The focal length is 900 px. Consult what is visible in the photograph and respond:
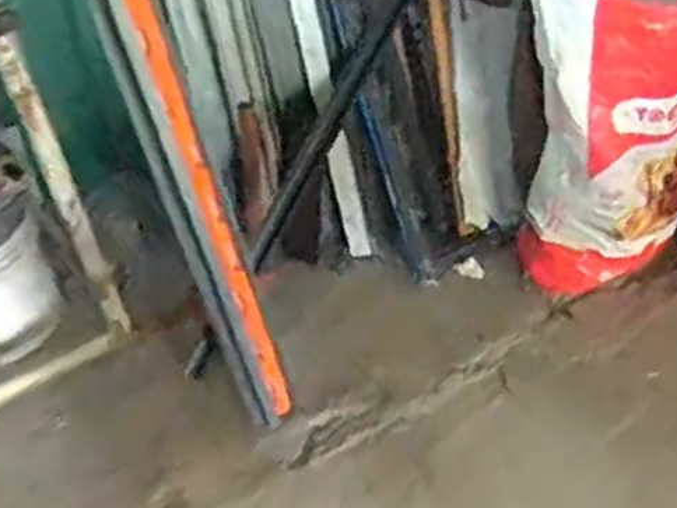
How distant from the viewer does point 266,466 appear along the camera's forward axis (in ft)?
5.811

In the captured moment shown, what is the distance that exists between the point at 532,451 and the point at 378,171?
718mm

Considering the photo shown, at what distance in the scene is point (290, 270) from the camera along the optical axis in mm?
1985

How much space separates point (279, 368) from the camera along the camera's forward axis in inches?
68.60

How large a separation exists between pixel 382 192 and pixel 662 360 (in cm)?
73.0

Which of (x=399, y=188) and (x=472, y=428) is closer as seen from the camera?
(x=472, y=428)

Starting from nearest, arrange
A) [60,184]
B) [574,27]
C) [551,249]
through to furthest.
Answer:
[574,27]
[60,184]
[551,249]

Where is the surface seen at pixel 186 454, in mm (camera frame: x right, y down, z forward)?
(-278, 383, 1774)

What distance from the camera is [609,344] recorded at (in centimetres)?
189.5

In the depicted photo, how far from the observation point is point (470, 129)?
6.683 ft

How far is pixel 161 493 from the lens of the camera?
165.7 cm

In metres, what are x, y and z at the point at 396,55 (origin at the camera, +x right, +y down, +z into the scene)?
(0.135, -0.432, 2.002)

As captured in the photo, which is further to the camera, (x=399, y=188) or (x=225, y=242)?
(x=399, y=188)

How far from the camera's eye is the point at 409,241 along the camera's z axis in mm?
2075

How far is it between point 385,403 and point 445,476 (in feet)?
0.672

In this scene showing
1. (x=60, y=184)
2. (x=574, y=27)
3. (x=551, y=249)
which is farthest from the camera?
(x=551, y=249)

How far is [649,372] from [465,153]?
65.1cm

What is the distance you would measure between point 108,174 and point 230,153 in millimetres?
258

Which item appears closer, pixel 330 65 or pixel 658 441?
pixel 658 441

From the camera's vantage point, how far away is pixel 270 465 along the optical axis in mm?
1769

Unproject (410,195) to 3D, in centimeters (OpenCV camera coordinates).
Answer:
(17.1, -13.3, 207.7)

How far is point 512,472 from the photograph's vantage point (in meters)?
1.774

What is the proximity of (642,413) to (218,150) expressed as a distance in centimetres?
108.5
